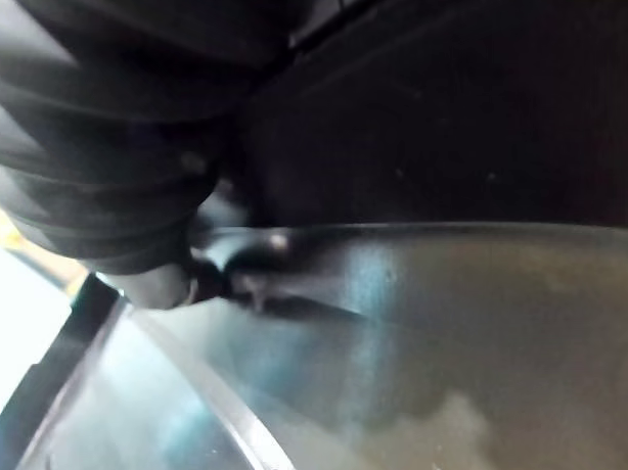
Operator: Which is more close to camera, the spot at pixel <281, 368> or the spot at pixel <392, 3>?
Robot: the spot at pixel <392, 3>
Operator: What distance is the spot at pixel <405, 394> from the camera at?
Robot: 8.4 centimeters
Operator: Taking depth into account, what's the distance between the spot at pixel <405, 394> and the spot at pixel <392, 3>?
Robot: 9.3 centimeters
Operator: How far from the camera would you say the spot at pixel <213, 22> is?
Robot: 7.2 centimeters
Operator: What distance separates the spot at pixel <411, 179> from the camera?
Robot: 9.2 centimeters
Operator: Is the spot at pixel <251, 335> more remote from the camera than the spot at pixel <309, 428>?
Robot: yes
